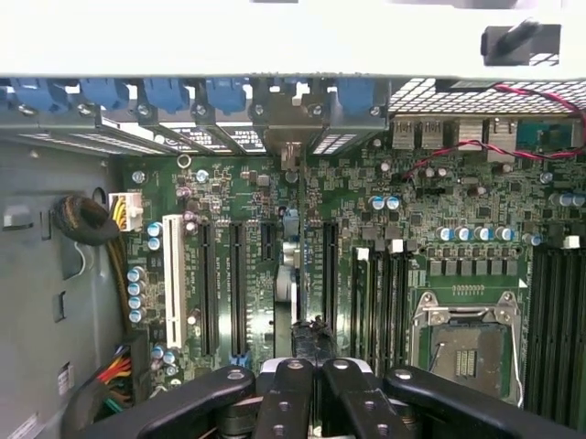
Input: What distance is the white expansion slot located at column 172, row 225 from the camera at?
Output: The camera's distance to the white expansion slot located at column 172, row 225 comes out to 22.5 cm.
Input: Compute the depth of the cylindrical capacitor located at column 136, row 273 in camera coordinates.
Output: In camera coordinates, the cylindrical capacitor located at column 136, row 273 has a depth of 23.3 cm.
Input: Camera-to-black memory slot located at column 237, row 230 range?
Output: The estimated depth of the black memory slot located at column 237, row 230 from the camera is 23.6 cm.
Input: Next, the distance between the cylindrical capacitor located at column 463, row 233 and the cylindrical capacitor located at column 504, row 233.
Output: As the crow flies, the cylindrical capacitor located at column 463, row 233 to the cylindrical capacitor located at column 504, row 233 is 2.7 cm.
